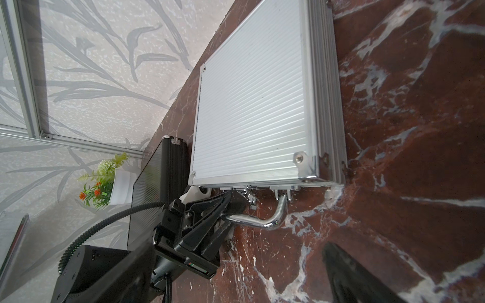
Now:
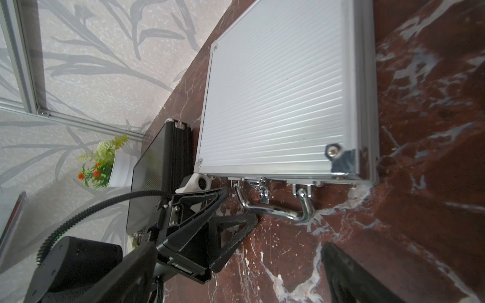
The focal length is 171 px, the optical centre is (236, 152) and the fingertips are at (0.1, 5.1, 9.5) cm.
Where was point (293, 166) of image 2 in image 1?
[269, 173]
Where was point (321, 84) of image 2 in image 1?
[289, 101]
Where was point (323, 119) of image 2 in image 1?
[291, 131]
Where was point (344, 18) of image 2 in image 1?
[303, 45]
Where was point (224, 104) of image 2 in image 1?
[212, 121]
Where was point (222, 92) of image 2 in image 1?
[210, 110]
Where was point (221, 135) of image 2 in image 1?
[210, 149]
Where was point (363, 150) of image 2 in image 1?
[322, 156]
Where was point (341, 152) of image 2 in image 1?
[305, 159]
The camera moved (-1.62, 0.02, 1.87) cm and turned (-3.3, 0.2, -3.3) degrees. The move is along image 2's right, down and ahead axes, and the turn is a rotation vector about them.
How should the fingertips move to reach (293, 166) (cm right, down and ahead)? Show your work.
Match in image 1: (269, 173)
Lens distortion: small
With the camera's turn undone = (269, 173) rotated by (3.3, -0.2, 3.3) degrees = (267, 165)
Shift in x = 267 - 293 = -26 px
Pixels from centre = 267 - 236 = 31 px
Depth = (focal length * move right - pixels from centre * move ahead) / shift = (171 * (-1.62) - 31 * 1.87) / (-26) = (-277.02 - 57.97) / (-26) = -334.99 / (-26) = 12.9 cm
Right of the camera = (x - centre x) * depth / focal length = (293 - 236) * 12.9 / 171 = 4.3 cm
Down from the camera = (y - centre y) * depth / focal length = (166 - 152) * 12.9 / 171 = 1.1 cm
Offset = (right, down, depth) - fingertips = (4.3, 1.1, 12.9) - (0.1, 5.1, 9.5) = (4.2, -4.0, 3.4) cm
Between the fingers? no
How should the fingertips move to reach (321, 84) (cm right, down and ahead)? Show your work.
Match in image 1: (289, 101)
Lens distortion: small
With the camera's turn undone = (289, 101) rotated by (3.3, -0.2, 3.3) degrees = (293, 93)
Shift in x = 293 - 321 = -28 px
Pixels from centre = 293 - 236 = 57 px
Depth = (focal length * move right - pixels from centre * move ahead) / shift = (171 * (-1.62) - 57 * 1.87) / (-28) = (-277.02 - 106.59) / (-28) = -383.61 / (-28) = 13.7 cm
Right of the camera ≈ 6.8 cm
Down from the camera ≈ -5.1 cm
Offset = (right, down, depth) - fingertips = (6.8, -5.1, 13.7) - (0.1, 5.1, 9.5) = (6.7, -10.2, 4.2) cm
Between the fingers? no
